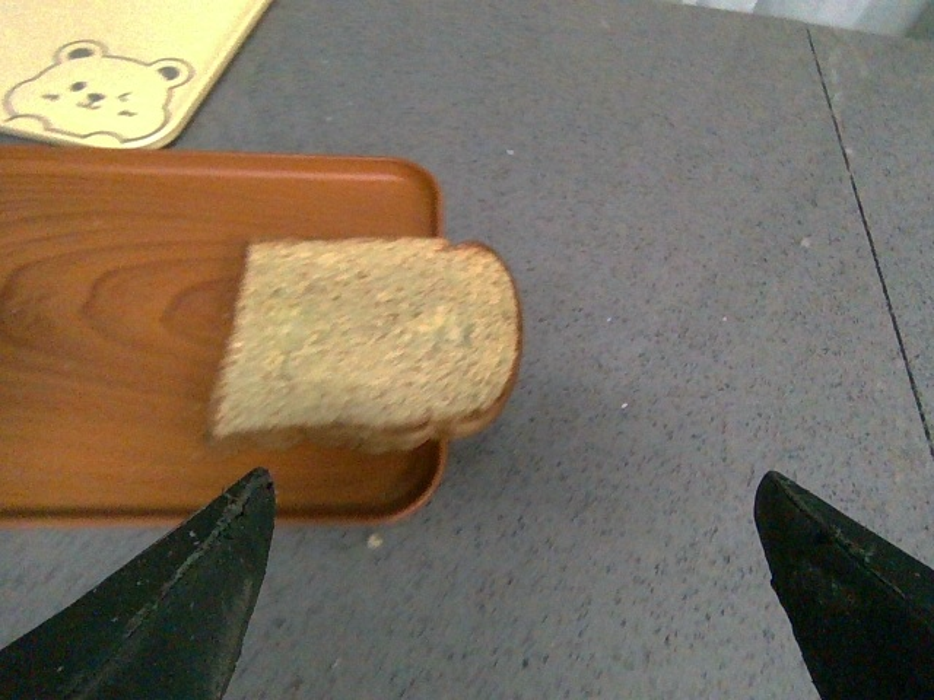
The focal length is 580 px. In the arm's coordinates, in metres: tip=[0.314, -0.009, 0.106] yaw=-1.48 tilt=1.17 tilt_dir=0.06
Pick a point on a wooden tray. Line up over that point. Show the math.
Wooden tray: at (124, 241)
Where the gripper would land: (446, 660)
Gap right in the picture ≈ -0.190 m
Gap up in the picture ≈ 0.202 m
Picture right, in the arm's axes = (cos(yaw), sin(yaw)) = (cos(-1.48), sin(-1.48)) = (0.091, -0.996)
Picture up, in the arm's axes = (-sin(yaw), cos(yaw)) = (0.996, 0.091)
Move = gap right · picture right + gap up · picture up = -0.190 · (0.091, -0.996) + 0.202 · (0.996, 0.091) = (0.184, 0.208) m
Goal = tip + move = (0.314, -0.009) + (0.184, 0.208) = (0.498, 0.199) m
Distance to move = √(0.184² + 0.208²) = 0.278 m
Lined up before the move (within 0.02 m)? 0.278 ≥ 0.02, so no
